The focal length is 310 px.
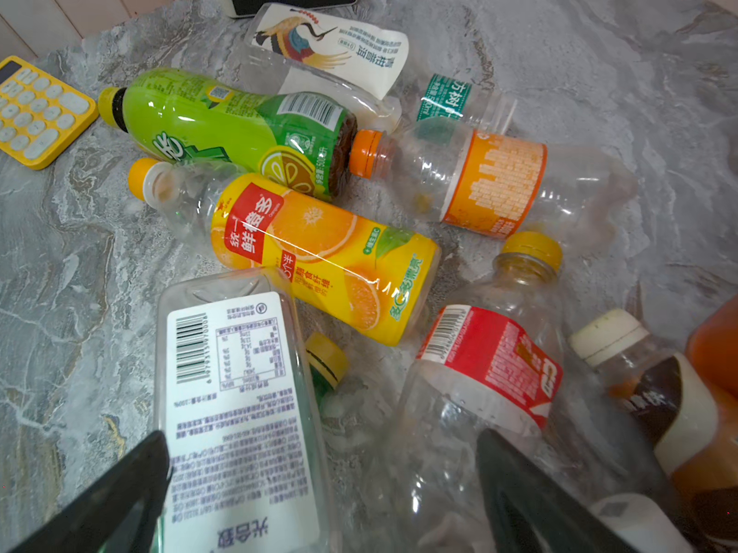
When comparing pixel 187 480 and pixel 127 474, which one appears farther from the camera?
pixel 187 480

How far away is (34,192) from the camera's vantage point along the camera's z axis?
233mm

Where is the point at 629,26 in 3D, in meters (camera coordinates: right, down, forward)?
(0.236, -0.217, 0.324)

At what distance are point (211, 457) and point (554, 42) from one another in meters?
0.408

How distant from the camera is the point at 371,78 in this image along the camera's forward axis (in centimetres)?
22.1

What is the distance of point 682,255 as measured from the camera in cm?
23.9

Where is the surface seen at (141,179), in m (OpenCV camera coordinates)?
(-0.156, -0.062, 0.189)

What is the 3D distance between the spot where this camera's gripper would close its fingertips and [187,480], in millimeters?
56

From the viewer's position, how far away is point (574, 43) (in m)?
0.315

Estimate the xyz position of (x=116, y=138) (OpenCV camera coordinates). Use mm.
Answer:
(-242, -125, 259)

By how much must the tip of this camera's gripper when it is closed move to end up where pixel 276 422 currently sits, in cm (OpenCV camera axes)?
(-2.1, 0.6, 2.6)

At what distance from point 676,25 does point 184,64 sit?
1.538 feet

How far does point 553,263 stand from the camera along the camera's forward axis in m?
0.184

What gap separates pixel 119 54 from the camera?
302 mm

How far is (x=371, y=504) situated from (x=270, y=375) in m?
0.098

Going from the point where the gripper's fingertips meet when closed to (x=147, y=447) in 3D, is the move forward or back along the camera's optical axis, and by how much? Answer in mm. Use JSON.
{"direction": "back", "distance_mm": 17}

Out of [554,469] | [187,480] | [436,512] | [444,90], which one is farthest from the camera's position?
[444,90]

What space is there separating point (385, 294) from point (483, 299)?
4.9 cm

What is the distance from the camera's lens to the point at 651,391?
17.3 centimetres

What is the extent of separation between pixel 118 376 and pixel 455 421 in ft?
0.689

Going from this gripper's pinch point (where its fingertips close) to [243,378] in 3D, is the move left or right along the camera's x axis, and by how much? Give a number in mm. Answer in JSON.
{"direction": "left", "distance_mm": 37}

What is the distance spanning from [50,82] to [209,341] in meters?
0.359

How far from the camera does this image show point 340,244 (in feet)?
0.532

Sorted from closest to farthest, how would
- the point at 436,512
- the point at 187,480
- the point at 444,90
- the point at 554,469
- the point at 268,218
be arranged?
1. the point at 187,480
2. the point at 436,512
3. the point at 268,218
4. the point at 554,469
5. the point at 444,90

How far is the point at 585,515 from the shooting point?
69 millimetres

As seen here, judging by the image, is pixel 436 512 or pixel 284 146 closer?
pixel 436 512

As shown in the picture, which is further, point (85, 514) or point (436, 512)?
point (436, 512)
